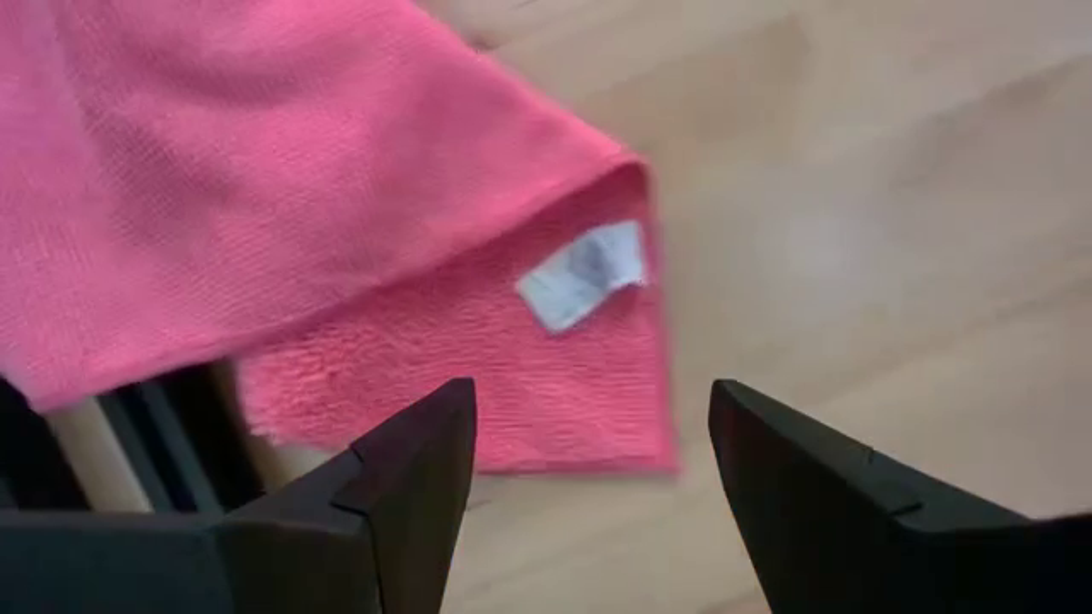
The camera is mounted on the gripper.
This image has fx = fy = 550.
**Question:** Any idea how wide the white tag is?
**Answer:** The white tag has a width of 20 mm.

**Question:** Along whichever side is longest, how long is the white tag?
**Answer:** The real-world length of the white tag comes to approximately 38 mm.

